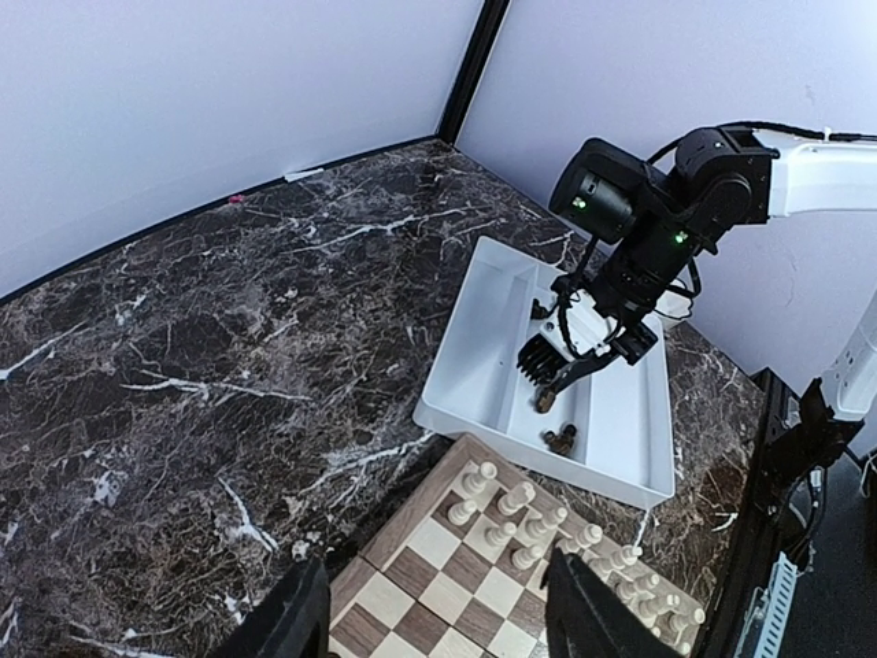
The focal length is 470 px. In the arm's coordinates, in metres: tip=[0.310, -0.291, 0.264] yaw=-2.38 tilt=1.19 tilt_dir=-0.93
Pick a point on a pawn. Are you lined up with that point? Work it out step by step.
Pawn: at (476, 480)
Spot straight below the gripper: (329, 649)
Gap right in the picture ≈ 0.098 m
Gap up in the picture ≈ 0.130 m
Picture right, in the arm's axes = (cos(yaw), sin(yaw)) = (cos(-2.38), sin(-2.38)) = (-0.724, -0.690)
Picture up, in the arm's axes = (-sin(yaw), cos(yaw)) = (0.690, -0.724)
Move = gap right × picture right + gap up × picture up = 0.098 × (-0.724, -0.690) + 0.130 × (0.690, -0.724) = (0.019, -0.162) m
Target = tip + move = (0.310, -0.291) + (0.019, -0.162) = (0.329, -0.453) m
Length of the move = √(0.019² + (-0.162)²) = 0.163 m
Lined up (within 0.02 m)? 0.163 ≥ 0.02, so no
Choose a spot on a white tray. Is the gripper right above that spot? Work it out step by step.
White tray: at (476, 394)
Spot straight below the gripper: (329, 649)
Gap right in the picture ≈ 0.117 m
Gap up in the picture ≈ 0.239 m
Picture right, in the arm's axes = (cos(yaw), sin(yaw)) = (cos(-2.38), sin(-2.38)) = (-0.724, -0.690)
Picture up, in the arm's axes = (-sin(yaw), cos(yaw)) = (0.690, -0.724)
Move = gap right × picture right + gap up × picture up = 0.117 × (-0.724, -0.690) + 0.239 × (0.690, -0.724) = (0.080, -0.254) m
Target = tip + move = (0.310, -0.291) + (0.080, -0.254) = (0.390, -0.545) m
Length of the move = √(0.080² + (-0.254)²) = 0.266 m
Lined up (within 0.02 m)? 0.266 ≥ 0.02, so no
